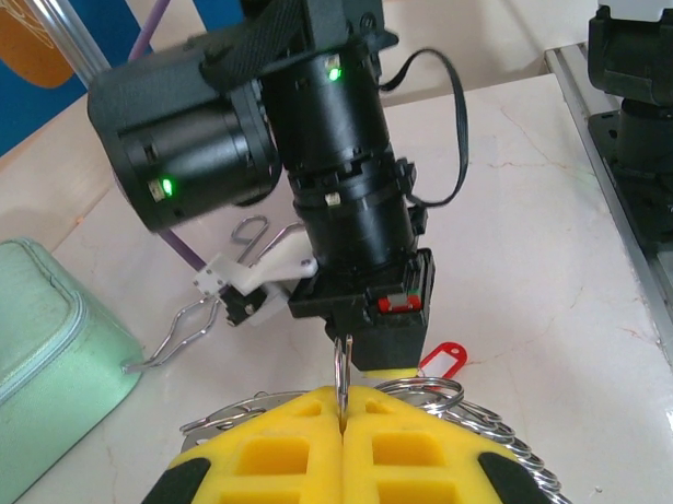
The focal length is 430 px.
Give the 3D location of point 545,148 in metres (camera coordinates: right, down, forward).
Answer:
(0.217, -0.108, 0.444)

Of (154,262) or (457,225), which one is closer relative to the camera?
(457,225)

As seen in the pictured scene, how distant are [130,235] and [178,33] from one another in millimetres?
349

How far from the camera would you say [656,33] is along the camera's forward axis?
27.9 centimetres

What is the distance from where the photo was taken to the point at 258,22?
0.528 ft

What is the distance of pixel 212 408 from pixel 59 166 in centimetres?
56.1

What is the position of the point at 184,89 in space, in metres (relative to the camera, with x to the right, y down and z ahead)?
(-0.057, -0.061, 0.161)

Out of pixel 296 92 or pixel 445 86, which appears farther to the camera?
pixel 445 86

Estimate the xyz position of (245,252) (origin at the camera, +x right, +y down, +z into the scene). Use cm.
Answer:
(-9.9, 0.0, 47.1)

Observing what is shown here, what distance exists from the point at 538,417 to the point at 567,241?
0.511ft

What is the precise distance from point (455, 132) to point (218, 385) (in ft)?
1.27

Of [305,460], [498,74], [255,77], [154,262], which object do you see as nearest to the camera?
[305,460]

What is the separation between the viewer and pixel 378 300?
205mm

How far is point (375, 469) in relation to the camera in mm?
62

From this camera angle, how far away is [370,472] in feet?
0.20

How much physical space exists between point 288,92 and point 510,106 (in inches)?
16.77

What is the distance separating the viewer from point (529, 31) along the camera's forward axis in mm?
593

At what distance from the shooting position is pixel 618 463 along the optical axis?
9.02 inches

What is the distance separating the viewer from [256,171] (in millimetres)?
179

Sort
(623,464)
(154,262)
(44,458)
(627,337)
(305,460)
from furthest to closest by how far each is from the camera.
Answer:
(154,262)
(44,458)
(627,337)
(623,464)
(305,460)

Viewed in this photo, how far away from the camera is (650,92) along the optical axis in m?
0.30

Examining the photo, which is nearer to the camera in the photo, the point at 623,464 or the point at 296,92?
the point at 296,92

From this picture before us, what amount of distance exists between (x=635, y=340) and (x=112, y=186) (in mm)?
766
